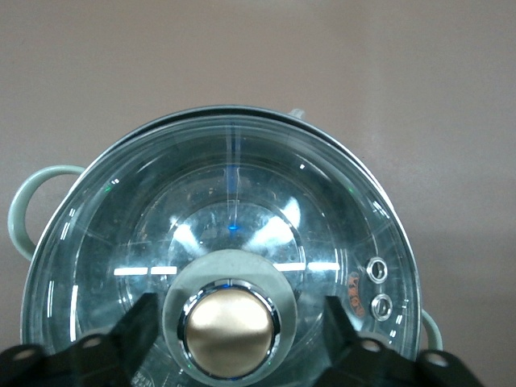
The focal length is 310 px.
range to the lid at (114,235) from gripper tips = 107 mm
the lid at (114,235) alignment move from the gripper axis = 89 mm left; 32 mm up
